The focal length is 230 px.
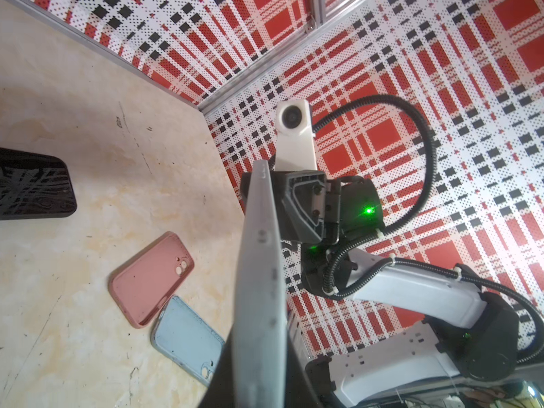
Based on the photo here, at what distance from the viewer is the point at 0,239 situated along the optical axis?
0.202m

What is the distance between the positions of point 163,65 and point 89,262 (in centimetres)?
53.6

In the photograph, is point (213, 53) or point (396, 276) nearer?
point (396, 276)

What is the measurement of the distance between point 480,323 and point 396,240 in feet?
1.252

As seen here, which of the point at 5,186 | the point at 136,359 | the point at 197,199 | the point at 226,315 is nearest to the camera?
the point at 5,186

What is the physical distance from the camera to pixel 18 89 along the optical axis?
266 mm

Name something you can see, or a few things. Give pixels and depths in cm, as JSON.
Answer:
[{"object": "light blue case", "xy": [189, 341], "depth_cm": 35.2}, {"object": "beige table", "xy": [32, 105], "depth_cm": 27.4}, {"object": "pink case", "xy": [152, 279], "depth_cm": 33.6}]

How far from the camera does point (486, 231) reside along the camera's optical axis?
2.106ft

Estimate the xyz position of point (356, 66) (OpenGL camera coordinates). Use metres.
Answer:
(0.248, 0.382, -0.697)

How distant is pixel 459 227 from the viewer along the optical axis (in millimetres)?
656

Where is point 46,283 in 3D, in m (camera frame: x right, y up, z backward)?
(-0.232, -0.076, -0.221)

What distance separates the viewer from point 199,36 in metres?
0.573

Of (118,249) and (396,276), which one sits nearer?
(118,249)

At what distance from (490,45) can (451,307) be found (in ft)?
2.152

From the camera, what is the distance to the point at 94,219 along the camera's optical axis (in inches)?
11.40

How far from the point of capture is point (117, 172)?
35.4 centimetres

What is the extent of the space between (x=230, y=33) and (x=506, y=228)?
86.1 centimetres

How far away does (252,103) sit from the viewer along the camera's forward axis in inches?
30.98
